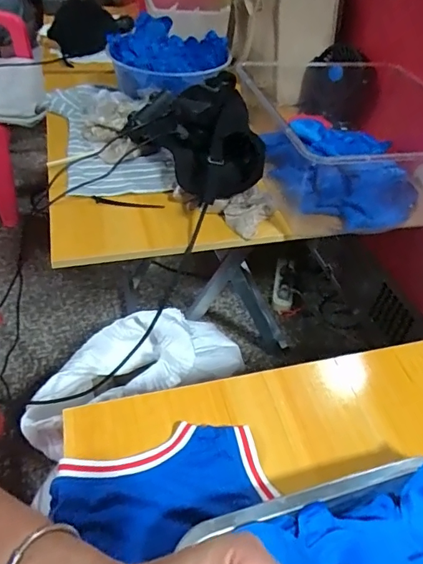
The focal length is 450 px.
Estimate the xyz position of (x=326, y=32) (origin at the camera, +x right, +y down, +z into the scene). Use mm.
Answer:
(273, -592, 1030)

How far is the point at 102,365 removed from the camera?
86.2 cm

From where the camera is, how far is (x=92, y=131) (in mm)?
810

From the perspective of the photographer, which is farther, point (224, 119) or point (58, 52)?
point (58, 52)

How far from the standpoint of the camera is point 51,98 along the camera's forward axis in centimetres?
94.0

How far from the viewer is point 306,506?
14.57 inches

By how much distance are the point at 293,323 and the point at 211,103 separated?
2.340ft

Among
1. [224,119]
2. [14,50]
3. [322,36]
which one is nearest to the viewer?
[224,119]

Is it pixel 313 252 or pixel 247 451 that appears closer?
pixel 247 451

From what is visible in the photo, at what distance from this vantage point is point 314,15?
3.285 feet

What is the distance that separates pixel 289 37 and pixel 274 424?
3.012 ft

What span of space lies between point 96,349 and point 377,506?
604mm

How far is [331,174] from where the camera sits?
0.696 metres

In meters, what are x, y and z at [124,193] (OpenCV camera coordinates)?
(-0.133, -0.136, 0.687)

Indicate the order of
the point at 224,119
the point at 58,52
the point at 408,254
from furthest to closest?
1. the point at 58,52
2. the point at 408,254
3. the point at 224,119

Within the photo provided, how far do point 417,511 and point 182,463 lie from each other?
0.687 ft

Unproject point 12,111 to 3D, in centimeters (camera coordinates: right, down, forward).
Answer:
(-66.0, -56.4, 146.9)

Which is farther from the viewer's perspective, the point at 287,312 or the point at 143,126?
the point at 287,312

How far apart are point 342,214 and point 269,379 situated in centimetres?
30.1

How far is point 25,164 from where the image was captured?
2.079 meters

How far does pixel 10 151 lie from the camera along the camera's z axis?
6.743 ft

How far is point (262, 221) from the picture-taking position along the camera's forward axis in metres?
0.658

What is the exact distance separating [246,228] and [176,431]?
0.298 m
